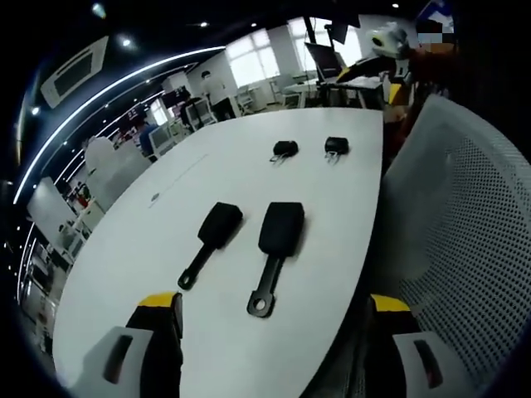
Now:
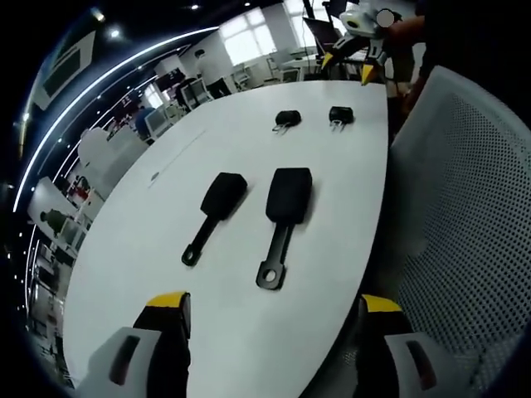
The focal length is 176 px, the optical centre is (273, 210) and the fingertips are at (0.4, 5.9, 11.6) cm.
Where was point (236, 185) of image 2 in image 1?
[232, 215]
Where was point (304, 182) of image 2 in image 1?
[295, 216]
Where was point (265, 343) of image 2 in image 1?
[254, 365]
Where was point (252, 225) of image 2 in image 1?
[246, 254]
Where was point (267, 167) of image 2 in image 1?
[262, 199]
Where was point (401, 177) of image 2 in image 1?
[395, 204]
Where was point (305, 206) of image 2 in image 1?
[296, 239]
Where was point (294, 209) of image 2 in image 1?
[286, 243]
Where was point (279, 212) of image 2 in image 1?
[271, 245]
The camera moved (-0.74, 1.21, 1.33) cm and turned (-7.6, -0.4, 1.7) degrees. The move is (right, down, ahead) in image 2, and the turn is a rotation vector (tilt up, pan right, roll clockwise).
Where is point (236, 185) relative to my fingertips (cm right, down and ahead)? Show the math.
In image 1: (232, 215)
Lens distortion: small
Corrected for the turn = (232, 215) rotated by (7.6, 0.4, -1.7) degrees = (233, 193)
Parallax in y = 193 - 185 = 8 px, too small to triangulate
Depth ~ 26.1 cm
Right of the camera = (x - centre x) * depth / focal length = (236 - 273) * 26.1 / 176 = -5.5 cm
Down from the camera = (y - centre y) * depth / focal length = (185 - 210) * 26.1 / 176 = -3.7 cm
From the fingertips = (right, down, depth) - fingertips = (-5.5, -3.7, 26.1) - (0.4, 5.9, 11.6) = (-5.9, -9.6, 14.5) cm
If I closed now, would that point be between the fingertips? no
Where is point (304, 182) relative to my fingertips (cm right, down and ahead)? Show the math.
In image 1: (295, 216)
Lens distortion: too large to triangulate
Depth ~ 21.5 cm
Right of the camera ~ 3.8 cm
Down from the camera ~ -3.6 cm
From the fingertips = (right, down, depth) - fingertips = (3.8, -3.6, 21.5) - (0.4, 5.9, 11.6) = (3.4, -9.5, 9.9) cm
If I closed now, would that point be between the fingertips? no
